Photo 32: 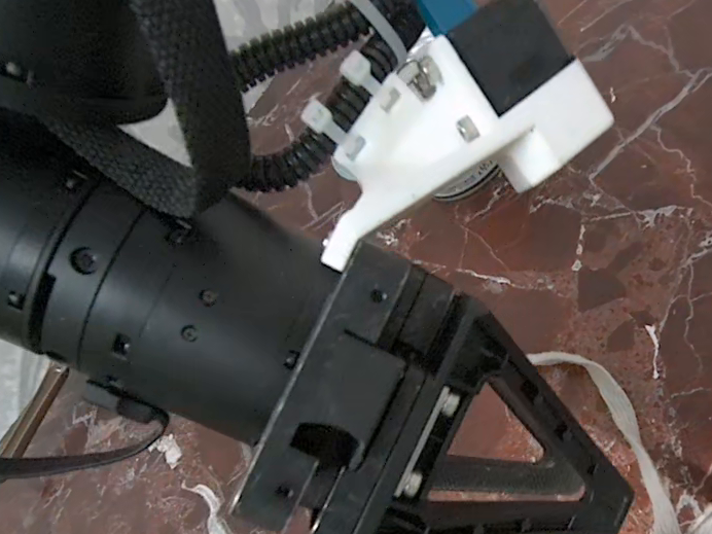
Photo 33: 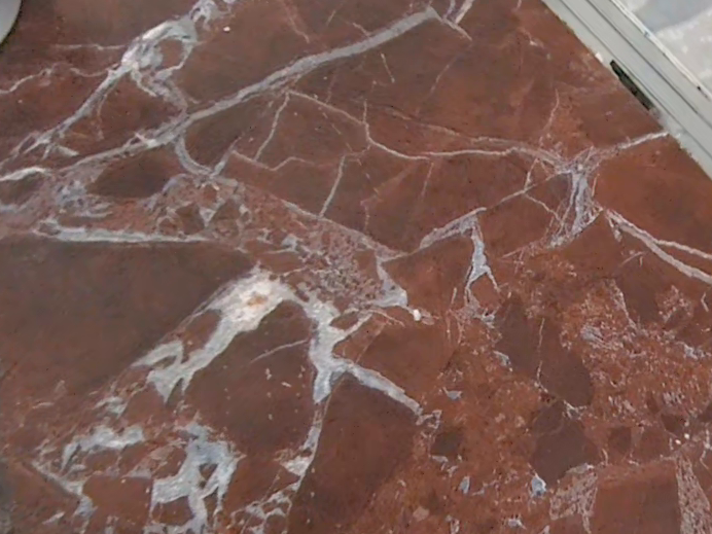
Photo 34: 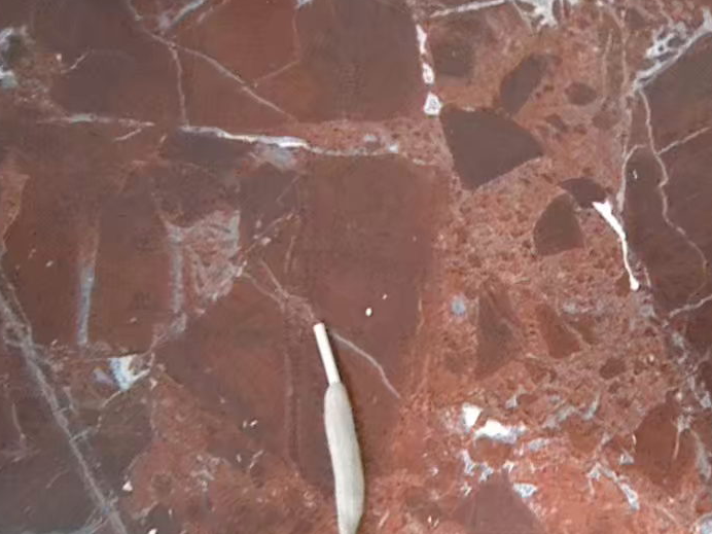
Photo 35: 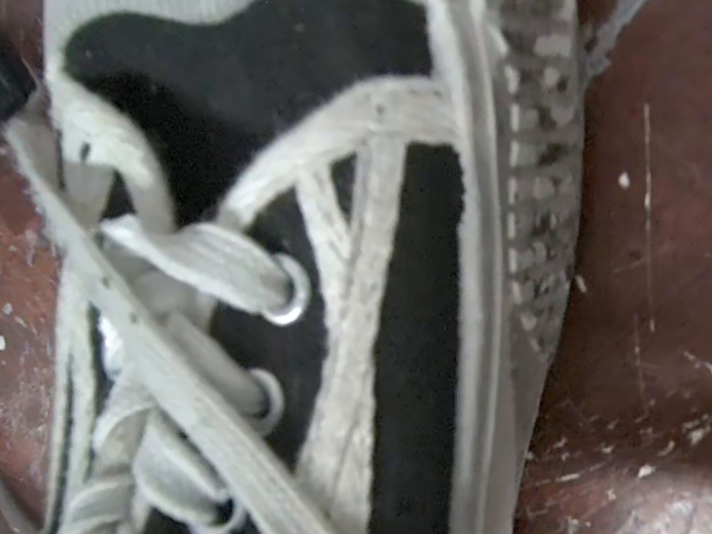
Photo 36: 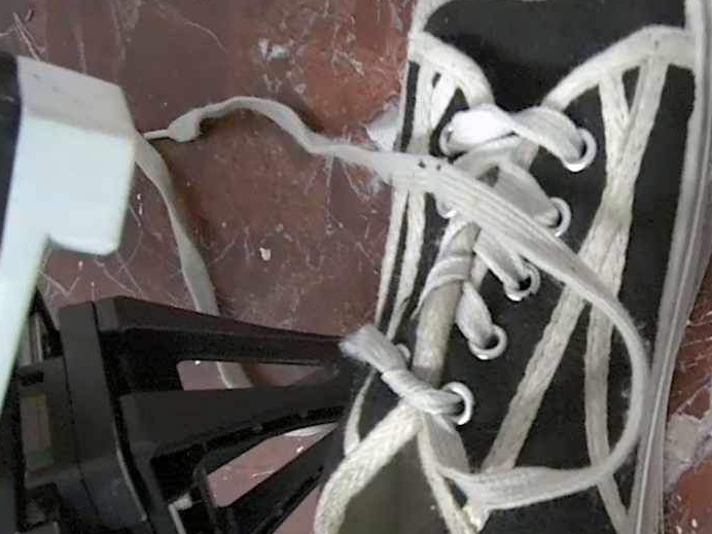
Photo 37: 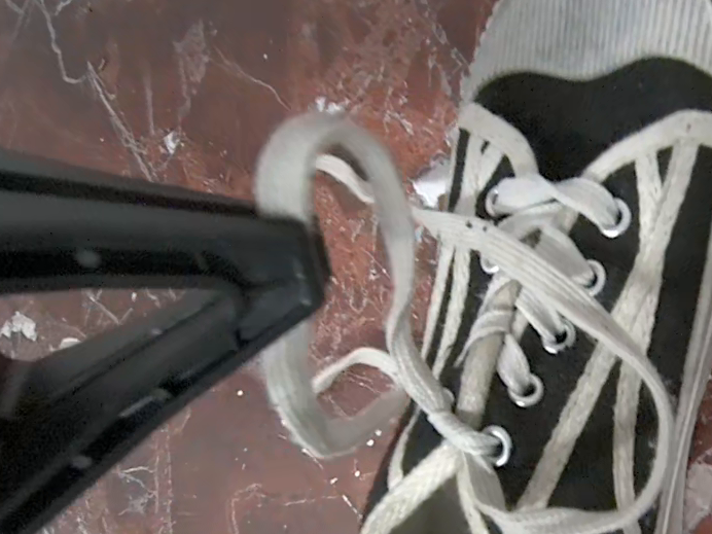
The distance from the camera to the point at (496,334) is 16 centimeters.
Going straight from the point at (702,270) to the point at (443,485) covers 8 centimeters.
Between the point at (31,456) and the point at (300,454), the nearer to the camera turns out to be the point at (31,456).
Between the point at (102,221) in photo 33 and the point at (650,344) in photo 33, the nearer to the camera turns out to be the point at (650,344) in photo 33.
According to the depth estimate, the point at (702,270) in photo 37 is 15 centimeters from the camera.
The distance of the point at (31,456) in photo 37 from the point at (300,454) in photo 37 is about 19 centimeters.
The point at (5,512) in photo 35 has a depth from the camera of 26 centimeters.
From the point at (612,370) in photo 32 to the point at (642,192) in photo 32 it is 10 centimeters.
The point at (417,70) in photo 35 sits 9 centimeters from the camera.
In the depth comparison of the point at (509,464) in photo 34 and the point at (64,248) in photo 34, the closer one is the point at (509,464) in photo 34.
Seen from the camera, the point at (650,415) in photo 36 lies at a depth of 15 centimeters.
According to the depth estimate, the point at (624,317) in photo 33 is 24 centimeters from the camera.
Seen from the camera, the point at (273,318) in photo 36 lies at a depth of 30 centimeters.
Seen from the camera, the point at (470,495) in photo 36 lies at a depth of 13 centimeters.
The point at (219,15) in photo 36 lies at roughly 32 centimeters from the camera.
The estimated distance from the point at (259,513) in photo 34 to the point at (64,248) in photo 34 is 10 centimeters.
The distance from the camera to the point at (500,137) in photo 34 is 21 centimeters.
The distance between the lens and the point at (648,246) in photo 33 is 25 centimeters.
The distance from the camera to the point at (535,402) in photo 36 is 14 centimeters.
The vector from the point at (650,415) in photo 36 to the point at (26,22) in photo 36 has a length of 38 centimeters.
